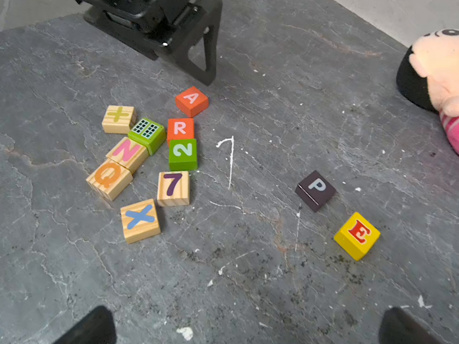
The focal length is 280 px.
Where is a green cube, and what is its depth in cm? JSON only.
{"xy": [147, 132], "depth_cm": 30.1}
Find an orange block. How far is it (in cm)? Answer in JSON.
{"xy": [190, 102], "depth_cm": 33.9}
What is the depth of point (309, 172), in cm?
31.4
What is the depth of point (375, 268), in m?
0.259
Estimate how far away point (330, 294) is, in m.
0.243
